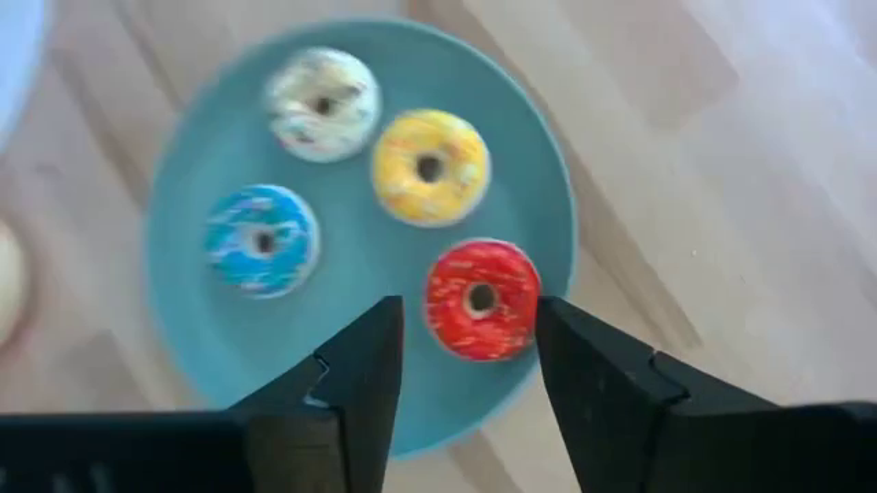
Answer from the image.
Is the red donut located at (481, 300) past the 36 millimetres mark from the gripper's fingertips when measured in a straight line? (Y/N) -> Y
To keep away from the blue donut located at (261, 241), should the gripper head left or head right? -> right
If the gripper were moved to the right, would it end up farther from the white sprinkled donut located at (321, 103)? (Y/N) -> Y
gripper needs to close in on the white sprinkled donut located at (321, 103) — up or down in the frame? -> up
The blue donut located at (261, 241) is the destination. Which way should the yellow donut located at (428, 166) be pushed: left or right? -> left
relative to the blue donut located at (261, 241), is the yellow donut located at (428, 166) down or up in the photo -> up
